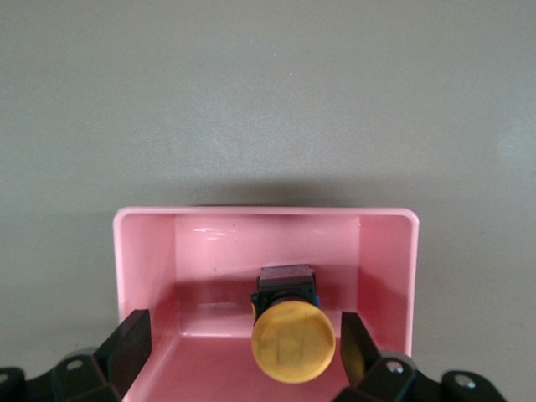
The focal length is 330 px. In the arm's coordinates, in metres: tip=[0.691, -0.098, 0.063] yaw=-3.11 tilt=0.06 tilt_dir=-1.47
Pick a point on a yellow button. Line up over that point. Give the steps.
Yellow button: pixel (293, 338)
Where the gripper would land: (250, 310)
Gap right in the picture ≈ 0.022 m
Gap up in the picture ≈ -0.001 m
Picture right, in the arm's axes = (cos(yaw), sin(yaw)) = (cos(-3.11), sin(-3.11)) = (-1.000, -0.032)
Picture up, in the arm's axes = (-sin(yaw), cos(yaw)) = (0.032, -1.000)
Move = gap right × picture right + gap up × picture up = 0.022 × (-1.000, -0.032) + (-0.001) × (0.032, -1.000) = (-0.022, 0.000) m
Target = tip + move = (0.691, -0.098) + (-0.022, 0.000) = (0.669, -0.098) m
Distance to move = √((-0.022)² + 0.000²) = 0.022 m
Already lined up (within 0.02 m)? 0.022 ≥ 0.02, so no
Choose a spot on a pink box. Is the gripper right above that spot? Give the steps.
Pink box: pixel (188, 261)
Where the gripper would land: (250, 310)
Gap right in the picture ≈ -0.046 m
Gap up in the picture ≈ 0.014 m
Picture right, in the arm's axes = (cos(yaw), sin(yaw)) = (cos(-3.11), sin(-3.11)) = (-1.000, -0.032)
Picture up, in the arm's axes = (-sin(yaw), cos(yaw)) = (0.032, -1.000)
Move = gap right × picture right + gap up × picture up = -0.046 × (-1.000, -0.032) + 0.014 × (0.032, -1.000) = (0.046, -0.013) m
Target = tip + move = (0.691, -0.098) + (0.046, -0.013) = (0.737, -0.111) m
Distance to move = √(0.046² + (-0.013)²) = 0.048 m
Lined up (within 0.02 m)? 0.048 ≥ 0.02, so no
